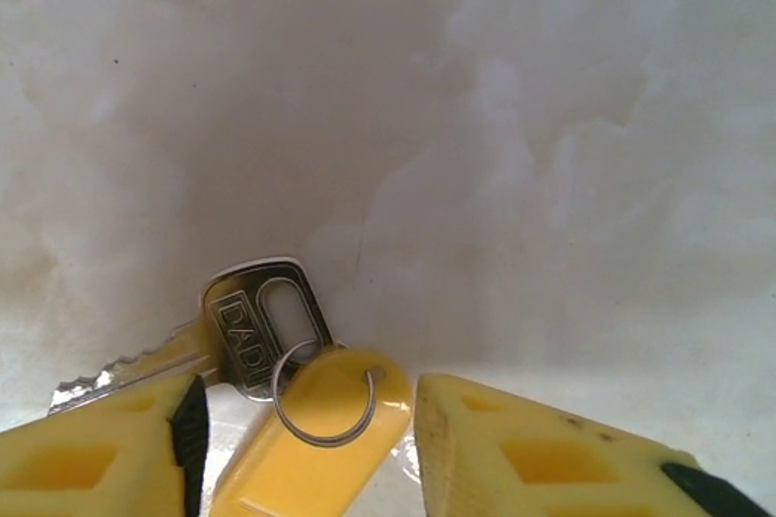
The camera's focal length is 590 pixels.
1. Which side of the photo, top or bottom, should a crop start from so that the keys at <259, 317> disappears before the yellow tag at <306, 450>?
Top.
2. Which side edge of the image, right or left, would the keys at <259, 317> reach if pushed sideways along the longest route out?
Right.
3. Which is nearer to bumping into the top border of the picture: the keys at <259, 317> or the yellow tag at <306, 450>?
The keys.
